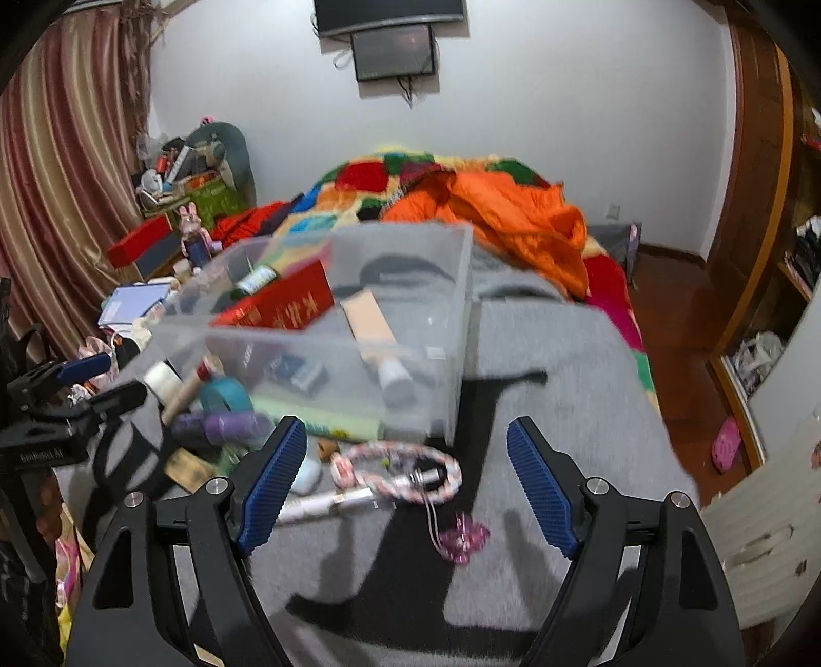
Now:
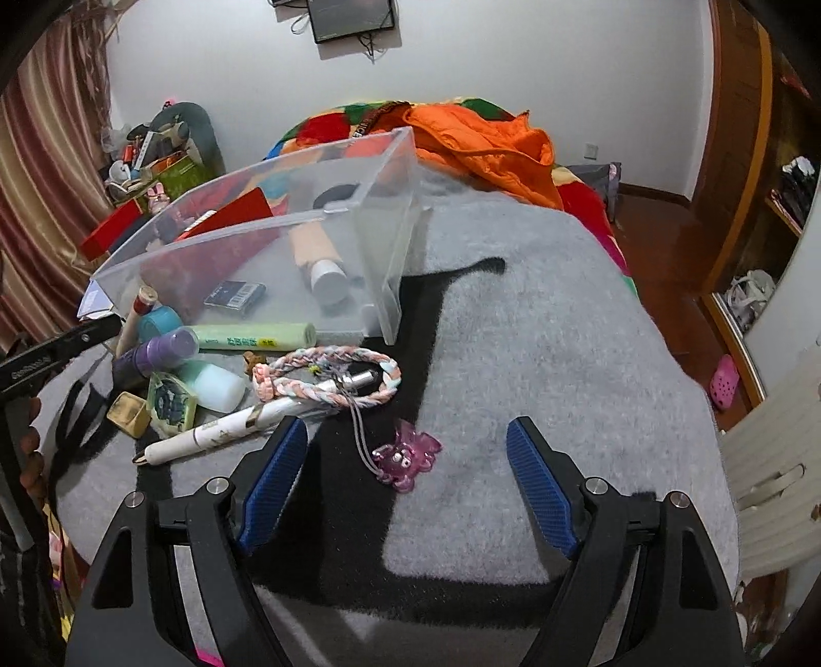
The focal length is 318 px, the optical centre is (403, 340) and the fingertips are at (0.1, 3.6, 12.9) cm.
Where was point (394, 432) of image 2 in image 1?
[456, 521]
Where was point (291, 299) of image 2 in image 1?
[356, 388]
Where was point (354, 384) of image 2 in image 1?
[424, 481]
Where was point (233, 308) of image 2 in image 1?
[297, 386]
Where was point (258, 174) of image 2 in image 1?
[318, 245]
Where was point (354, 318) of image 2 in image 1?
[417, 417]
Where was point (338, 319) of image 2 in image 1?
[401, 414]
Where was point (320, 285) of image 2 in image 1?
[391, 388]
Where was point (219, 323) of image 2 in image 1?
[285, 400]
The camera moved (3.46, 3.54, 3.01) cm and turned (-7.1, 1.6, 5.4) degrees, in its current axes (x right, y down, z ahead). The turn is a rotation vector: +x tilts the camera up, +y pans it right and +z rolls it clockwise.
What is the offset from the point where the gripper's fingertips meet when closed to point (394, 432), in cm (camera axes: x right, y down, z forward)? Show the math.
In image 1: (456, 521)
Lens distortion: too large to triangulate
Estimated depth ≈ 12.7 cm
Right of the camera = (x - centre x) × depth / focal length = (394 - 403) × 12.7 / 318 = -0.4 cm
Down from the camera = (y - centre y) × depth / focal length = (432 - 340) × 12.7 / 318 = 3.7 cm
From the fingertips = (right, down, depth) - fingertips = (-0.4, 3.7, 12.7) - (0.1, 3.6, 12.9) = (-0.5, 0.1, -0.2) cm
Would the fingertips close on that exact spot? yes
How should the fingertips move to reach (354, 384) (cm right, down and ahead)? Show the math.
In image 1: (424, 481)
Lens distortion: small
Without the rotation = (424, 481) rotated by (7.1, -1.6, -5.4) degrees = (425, 434)
Disparity in x = 425 - 354 = 71 px
Pixels from centre = 425 - 403 = 22 px
Depth = (focal length × move right - pixels from centre × move ahead) / disparity = (318 × 3.46 - 22 × 3.01) / 71 = (1100.28 - 66.22) / 71 = 1034.06 / 71 = 14.6 cm
Right of the camera = (x - centre x) × depth / focal length = (354 - 403) × 14.6 / 318 = -2.2 cm
Down from the camera = (y - centre y) × depth / focal length = (384 - 340) × 14.6 / 318 = 2.0 cm
From the fingertips = (right, down, depth) - fingertips = (-2.2, 2.0, 14.6) - (0.1, 3.6, 12.9) = (-2.3, -1.6, 1.7) cm
Would the fingertips close on that exact spot? no
